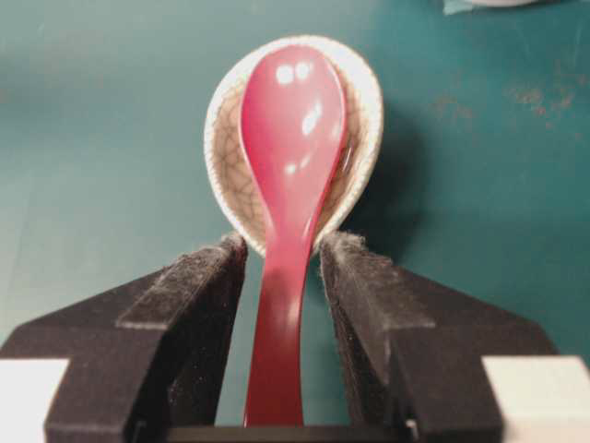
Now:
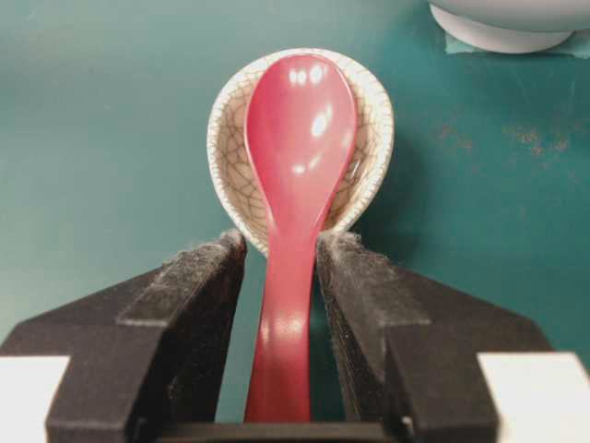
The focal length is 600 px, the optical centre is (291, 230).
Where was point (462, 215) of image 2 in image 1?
[462, 188]
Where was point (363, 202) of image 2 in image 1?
[354, 194]
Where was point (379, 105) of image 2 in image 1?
[367, 90]
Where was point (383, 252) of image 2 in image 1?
[385, 234]
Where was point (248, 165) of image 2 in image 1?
[246, 165]
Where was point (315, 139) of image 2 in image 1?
[306, 136]
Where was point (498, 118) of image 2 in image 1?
[498, 80]
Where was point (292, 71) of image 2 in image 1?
[280, 67]
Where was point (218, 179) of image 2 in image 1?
[217, 184]
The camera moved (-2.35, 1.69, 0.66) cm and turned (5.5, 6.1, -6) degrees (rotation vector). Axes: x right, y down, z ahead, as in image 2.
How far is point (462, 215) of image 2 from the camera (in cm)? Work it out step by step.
Match in image 1: (462, 188)
Lens distortion: small
With the camera's turn undone = (462, 188) rotated by (-5.5, -6.1, 6) degrees = (395, 260)
Shift in x = 395 - 462 = -67 px
Pixels from centre = 395 - 291 = 104 px
Depth = (focal length * move right - pixels from centre * move ahead) / shift = (600 * (-2.35) - 104 * 0.66) / (-67) = (-1410 - 68.64) / (-67) = -1478.64 / (-67) = 22.1 cm
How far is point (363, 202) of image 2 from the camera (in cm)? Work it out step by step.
Match in image 1: (354, 194)
Lens distortion: small
With the camera's turn undone = (354, 194) rotated by (-5.5, -6.1, 6) degrees = (290, 255)
Shift in x = 290 - 363 = -73 px
Pixels from centre = 290 - 291 = -1 px
Depth = (focal length * move right - pixels from centre * move ahead) / shift = (600 * (-2.35) - (-1) * 0.66) / (-73) = (-1410 - (-0.66)) / (-73) = -1409.34 / (-73) = 19.3 cm
